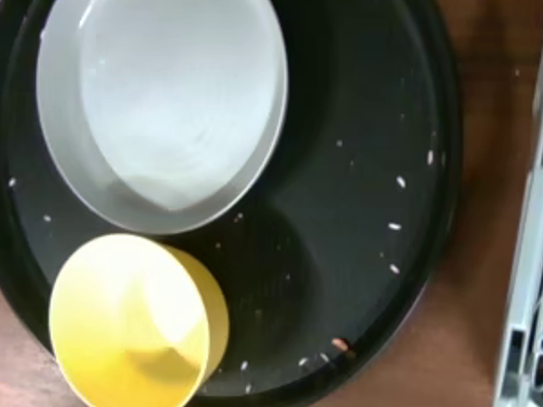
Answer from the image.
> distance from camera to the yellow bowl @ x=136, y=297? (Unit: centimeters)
41.2 centimeters
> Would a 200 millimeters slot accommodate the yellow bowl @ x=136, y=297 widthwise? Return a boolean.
true
